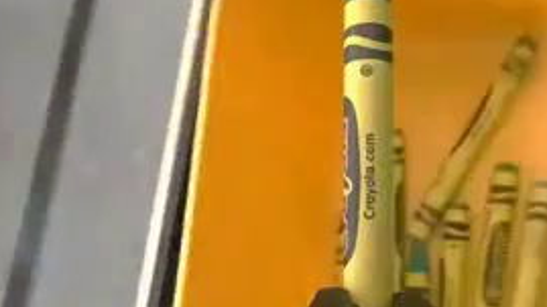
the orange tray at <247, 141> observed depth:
0.215 m
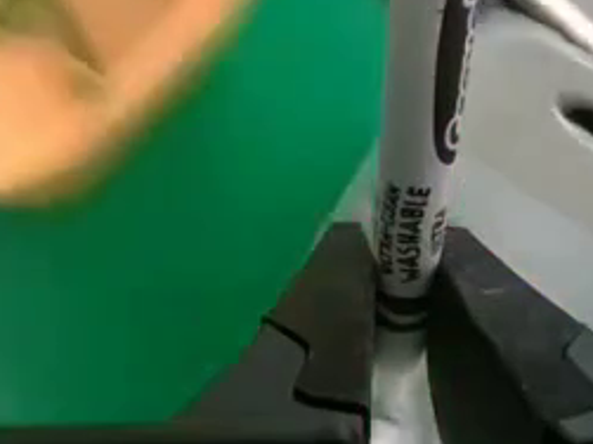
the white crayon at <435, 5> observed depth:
0.067 m
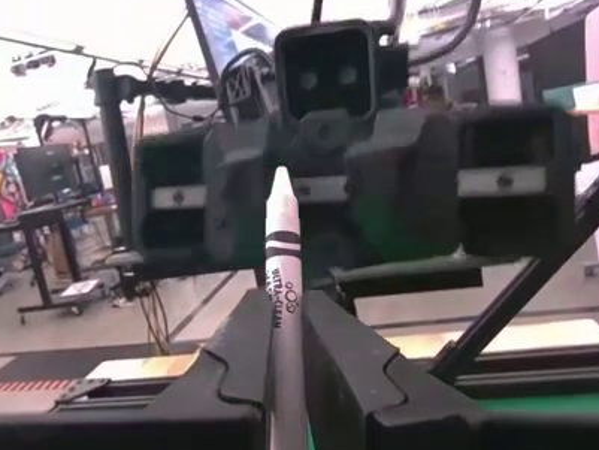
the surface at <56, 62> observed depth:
4.788 m
